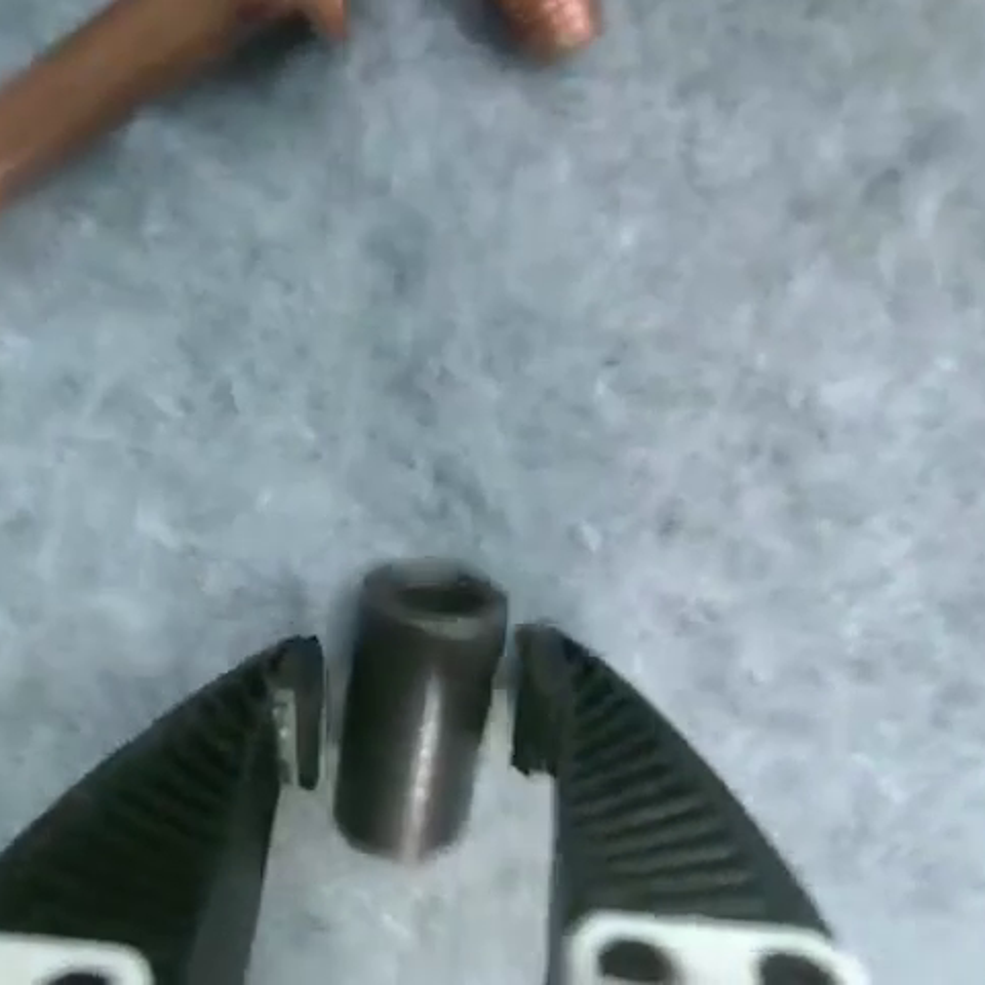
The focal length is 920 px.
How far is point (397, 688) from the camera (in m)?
0.107
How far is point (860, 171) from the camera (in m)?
0.093
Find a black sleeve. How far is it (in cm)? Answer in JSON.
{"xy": [421, 708], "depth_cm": 10.7}
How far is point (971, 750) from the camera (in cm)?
12.1
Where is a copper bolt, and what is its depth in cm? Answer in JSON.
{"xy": [35, 115], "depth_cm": 8.8}
